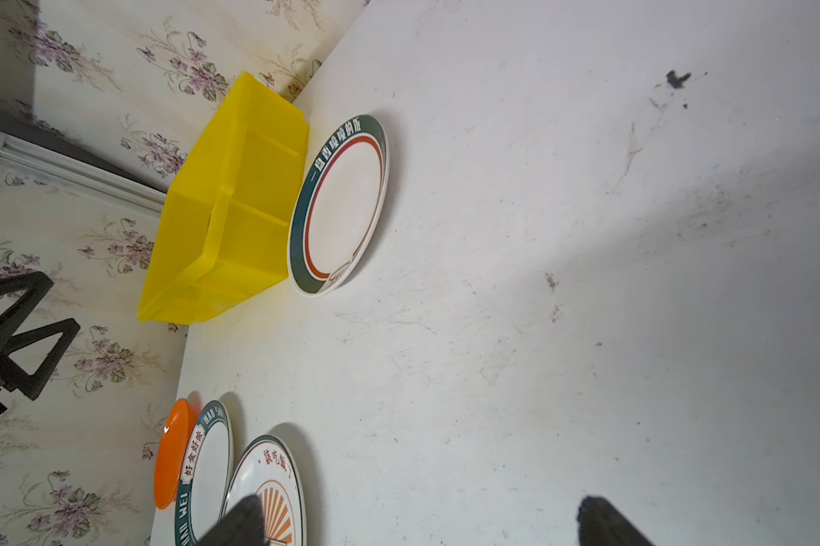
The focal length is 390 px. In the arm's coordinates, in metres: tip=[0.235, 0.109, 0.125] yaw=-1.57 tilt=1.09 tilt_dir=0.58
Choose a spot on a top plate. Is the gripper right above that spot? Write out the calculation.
Top plate: pixel (338, 206)
Where the gripper would land: (610, 486)
Error right in the picture ≈ -0.239 m
Error up in the picture ≈ 0.246 m
Picture right, in the arm's axes = (cos(yaw), sin(yaw)) = (cos(-1.57), sin(-1.57)) = (0.001, -1.000)
Picture up, in the arm's axes = (-sin(yaw), cos(yaw)) = (1.000, 0.001)
Move = error right × picture right + error up × picture up = -0.239 × (0.001, -1.000) + 0.246 × (1.000, 0.001) = (0.246, 0.239) m
New position = tip + move = (0.235, 0.109) + (0.246, 0.239) = (0.481, 0.348) m
Length of the move = √(0.246² + 0.239²) = 0.343 m
Lined up (within 0.02 m)? 0.343 ≥ 0.02, so no
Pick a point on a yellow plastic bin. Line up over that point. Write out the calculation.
Yellow plastic bin: pixel (219, 257)
Where the gripper would land: (610, 486)
Error right in the picture ≈ -0.339 m
Error up in the picture ≈ 0.198 m
Picture right, in the arm's axes = (cos(yaw), sin(yaw)) = (cos(-1.57), sin(-1.57)) = (0.001, -1.000)
Picture up, in the arm's axes = (-sin(yaw), cos(yaw)) = (1.000, 0.001)
Move = error right × picture right + error up × picture up = -0.339 × (0.001, -1.000) + 0.198 × (1.000, 0.001) = (0.198, 0.339) m
New position = tip + move = (0.235, 0.109) + (0.198, 0.339) = (0.433, 0.448) m
Length of the move = √(0.198² + 0.339²) = 0.393 m
Lined up before the move (within 0.02 m)? 0.393 ≥ 0.02, so no
